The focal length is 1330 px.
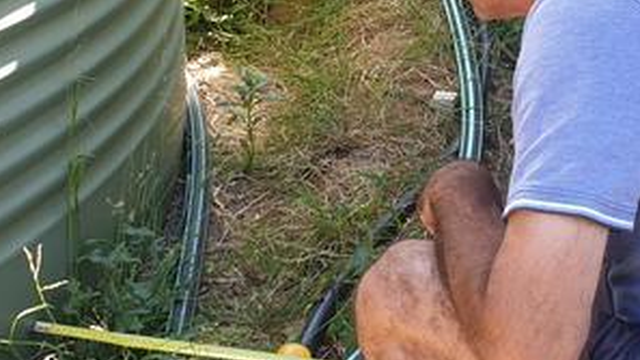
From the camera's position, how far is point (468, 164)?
2.06 meters

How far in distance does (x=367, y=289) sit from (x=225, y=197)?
1.59m

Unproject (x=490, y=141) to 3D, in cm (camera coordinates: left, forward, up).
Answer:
(-45, 353, 10)

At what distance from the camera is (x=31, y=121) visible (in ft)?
8.33

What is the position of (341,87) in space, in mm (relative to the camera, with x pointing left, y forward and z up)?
(-62, 3853, 269)

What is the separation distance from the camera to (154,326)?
9.29 ft

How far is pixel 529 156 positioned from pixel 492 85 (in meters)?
2.29

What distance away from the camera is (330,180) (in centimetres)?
350

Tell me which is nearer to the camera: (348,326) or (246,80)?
(348,326)

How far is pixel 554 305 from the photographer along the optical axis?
1.55 m

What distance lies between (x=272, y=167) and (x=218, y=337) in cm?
84

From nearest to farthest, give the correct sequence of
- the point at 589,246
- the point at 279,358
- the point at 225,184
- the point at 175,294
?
1. the point at 589,246
2. the point at 279,358
3. the point at 175,294
4. the point at 225,184

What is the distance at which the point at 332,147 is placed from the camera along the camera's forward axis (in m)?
3.64

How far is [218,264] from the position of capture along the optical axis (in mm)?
3190

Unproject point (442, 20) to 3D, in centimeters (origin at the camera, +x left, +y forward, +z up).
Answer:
(-37, 408, 49)

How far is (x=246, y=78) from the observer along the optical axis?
11.2 feet

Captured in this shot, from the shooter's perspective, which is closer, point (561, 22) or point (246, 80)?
point (561, 22)

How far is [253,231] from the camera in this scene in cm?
329

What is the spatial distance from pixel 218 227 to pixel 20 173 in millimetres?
875

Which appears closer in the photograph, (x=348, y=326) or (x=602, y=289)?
(x=602, y=289)

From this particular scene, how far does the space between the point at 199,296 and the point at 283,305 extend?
0.70ft

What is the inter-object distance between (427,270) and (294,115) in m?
1.89

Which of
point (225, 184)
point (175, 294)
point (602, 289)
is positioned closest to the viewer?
point (602, 289)
